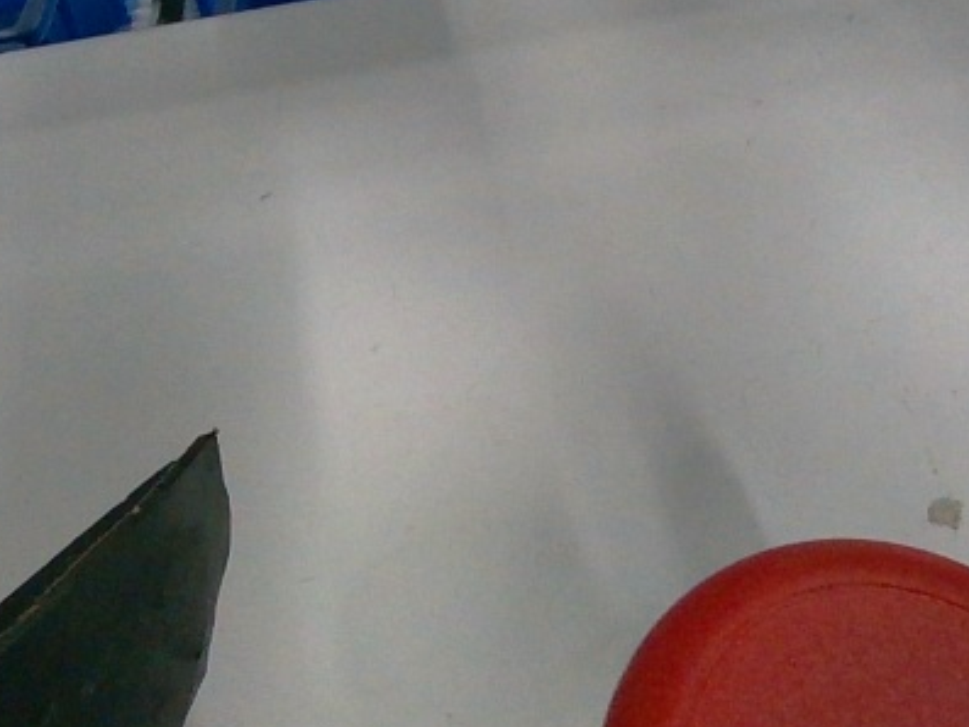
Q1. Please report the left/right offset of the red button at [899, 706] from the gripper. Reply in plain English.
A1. The left/right displacement of the red button at [899, 706] relative to the tool tip is 1.6 cm to the right.

